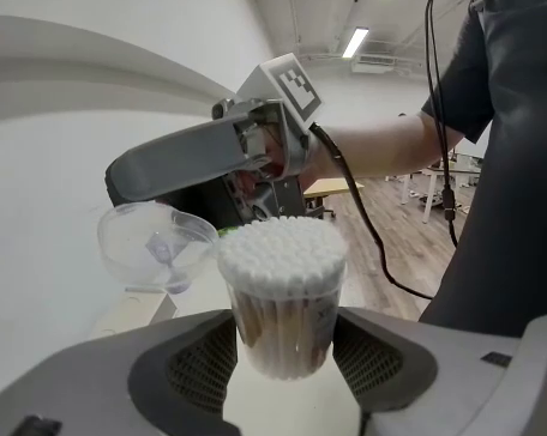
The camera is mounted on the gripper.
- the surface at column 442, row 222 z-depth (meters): 2.015
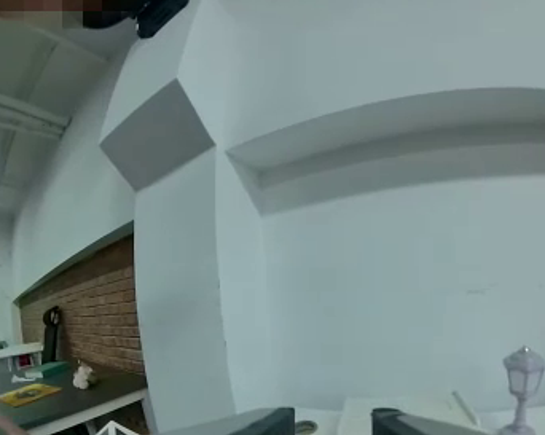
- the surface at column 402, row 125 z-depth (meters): 0.576
